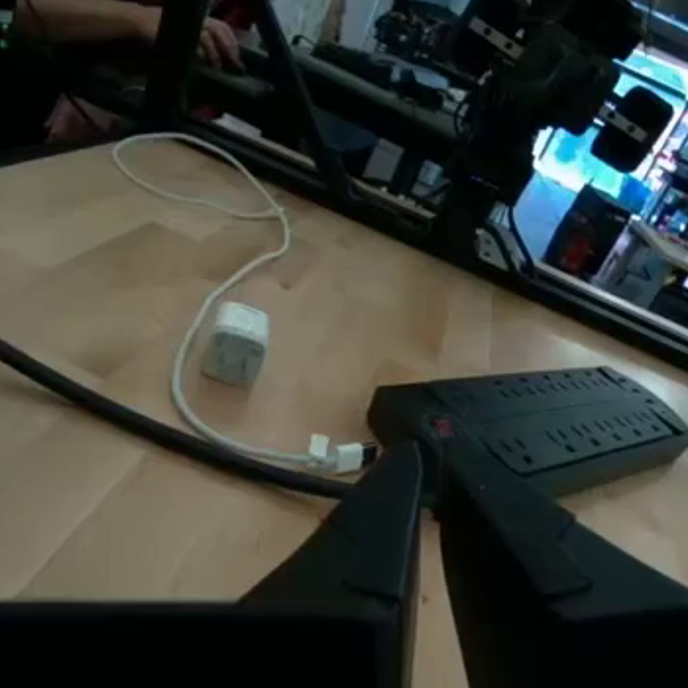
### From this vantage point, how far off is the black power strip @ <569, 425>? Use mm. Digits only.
422

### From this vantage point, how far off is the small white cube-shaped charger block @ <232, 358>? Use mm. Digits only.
355

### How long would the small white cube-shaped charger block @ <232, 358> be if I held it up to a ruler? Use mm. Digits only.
46

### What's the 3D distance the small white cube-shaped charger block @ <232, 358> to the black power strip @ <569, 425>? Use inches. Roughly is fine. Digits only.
9

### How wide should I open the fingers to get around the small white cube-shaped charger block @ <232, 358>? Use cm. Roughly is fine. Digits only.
3

